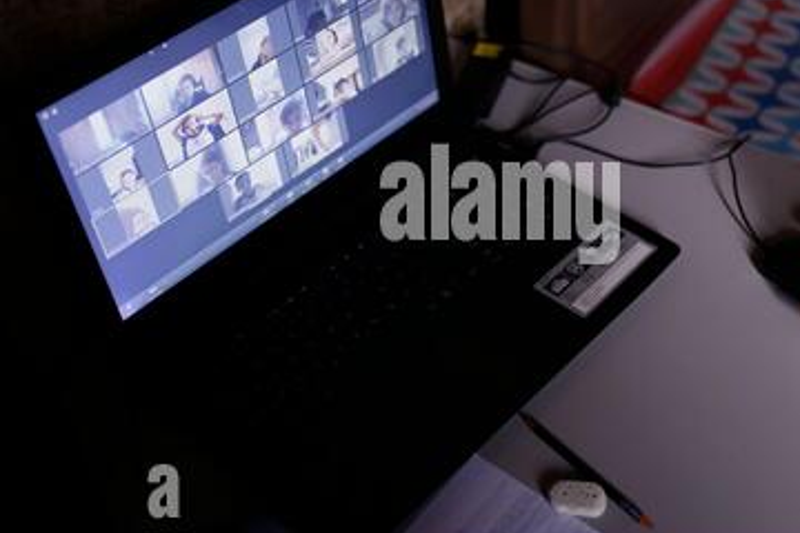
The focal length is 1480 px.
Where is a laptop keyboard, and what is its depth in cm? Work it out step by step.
Position in the image: (354, 316)
Endpoints: (236, 385), (547, 214)
Apparent size = √((547 − 236)² + (385 − 214)²) = 355 px
True size ≈ 27.1 cm
Depth = focal length × true size ÷ apparent size = 1480 × 27.1 ÷ 355 = 113.0 cm
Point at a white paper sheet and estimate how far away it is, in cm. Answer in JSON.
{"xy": [494, 511], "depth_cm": 104.9}
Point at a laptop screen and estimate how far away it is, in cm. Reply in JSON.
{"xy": [247, 109], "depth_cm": 109.1}
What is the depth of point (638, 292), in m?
1.152
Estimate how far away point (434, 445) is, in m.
1.057
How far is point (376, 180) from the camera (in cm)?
122.5
